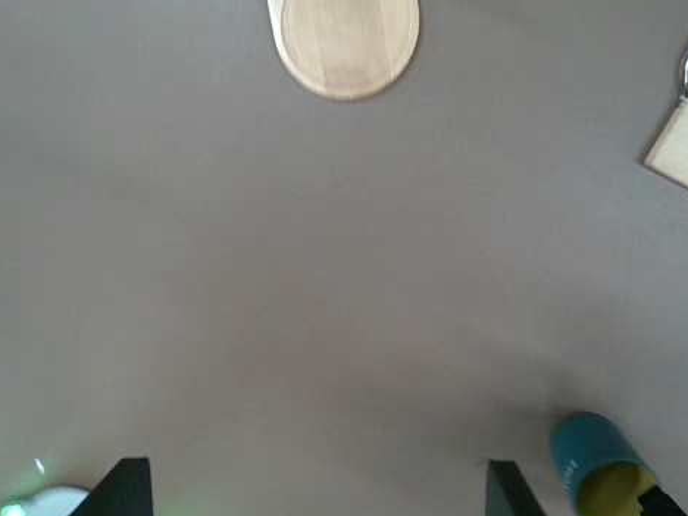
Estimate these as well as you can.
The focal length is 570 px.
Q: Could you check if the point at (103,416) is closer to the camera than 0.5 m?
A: No
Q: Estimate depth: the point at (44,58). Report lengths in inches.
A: 22.8 in
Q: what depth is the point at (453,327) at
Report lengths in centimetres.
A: 59.1 cm
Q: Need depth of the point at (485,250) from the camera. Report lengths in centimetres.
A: 57.2 cm
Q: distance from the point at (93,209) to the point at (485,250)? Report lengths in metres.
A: 0.410 m
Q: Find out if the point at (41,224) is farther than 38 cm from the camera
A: Yes
